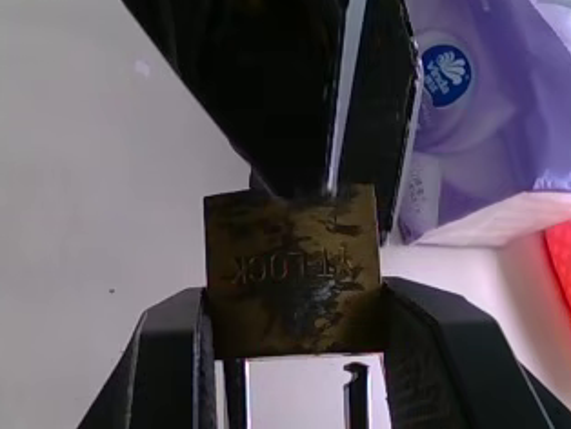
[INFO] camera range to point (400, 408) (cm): 9
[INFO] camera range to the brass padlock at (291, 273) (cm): 10
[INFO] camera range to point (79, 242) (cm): 22
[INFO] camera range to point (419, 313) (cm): 8
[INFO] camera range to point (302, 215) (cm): 10
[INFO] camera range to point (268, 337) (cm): 9
